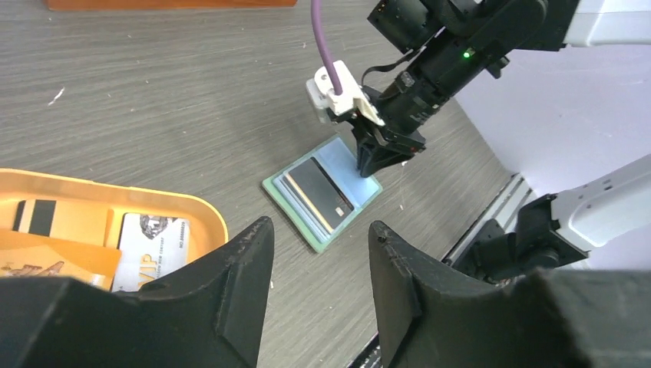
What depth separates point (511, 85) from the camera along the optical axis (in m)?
0.667

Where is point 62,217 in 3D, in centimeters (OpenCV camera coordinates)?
(-20.8, 2.5, 26.0)

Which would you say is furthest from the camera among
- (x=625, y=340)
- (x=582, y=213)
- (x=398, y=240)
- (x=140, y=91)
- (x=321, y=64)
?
(x=321, y=64)

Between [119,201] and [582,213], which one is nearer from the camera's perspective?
[119,201]

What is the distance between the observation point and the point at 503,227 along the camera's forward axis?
23.86 inches

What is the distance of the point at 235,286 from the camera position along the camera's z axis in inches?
3.38

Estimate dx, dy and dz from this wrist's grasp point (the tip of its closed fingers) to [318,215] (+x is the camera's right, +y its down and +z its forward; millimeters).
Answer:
(-6, 15, 233)

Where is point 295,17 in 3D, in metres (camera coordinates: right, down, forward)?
(-0.050, -0.280, 0.546)

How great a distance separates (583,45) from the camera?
0.266 m

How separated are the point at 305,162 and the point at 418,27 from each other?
192 mm

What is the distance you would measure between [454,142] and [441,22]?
1.262ft

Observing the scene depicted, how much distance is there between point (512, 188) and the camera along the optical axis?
684 mm

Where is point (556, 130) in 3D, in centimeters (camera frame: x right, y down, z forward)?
(46.0, -11.0, 65.2)

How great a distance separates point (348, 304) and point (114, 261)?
0.236 m

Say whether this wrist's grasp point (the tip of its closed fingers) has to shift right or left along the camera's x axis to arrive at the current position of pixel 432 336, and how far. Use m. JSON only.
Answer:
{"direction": "right", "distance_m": 0.022}

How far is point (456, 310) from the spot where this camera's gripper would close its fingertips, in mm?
102

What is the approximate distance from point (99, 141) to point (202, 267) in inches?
11.38

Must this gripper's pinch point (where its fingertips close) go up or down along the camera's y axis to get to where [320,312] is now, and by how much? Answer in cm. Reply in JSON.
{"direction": "down", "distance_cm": 11.7}

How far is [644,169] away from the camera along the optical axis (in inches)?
13.92

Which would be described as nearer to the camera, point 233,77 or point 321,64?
point 233,77

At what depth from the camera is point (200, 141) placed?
363 mm

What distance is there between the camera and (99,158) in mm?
302

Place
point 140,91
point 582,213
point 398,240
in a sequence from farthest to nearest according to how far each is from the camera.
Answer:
point 582,213 > point 140,91 > point 398,240

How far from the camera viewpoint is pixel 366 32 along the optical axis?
645 mm

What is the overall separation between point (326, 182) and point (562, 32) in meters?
0.269

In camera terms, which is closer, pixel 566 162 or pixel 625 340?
pixel 625 340

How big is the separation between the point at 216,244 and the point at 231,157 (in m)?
0.111
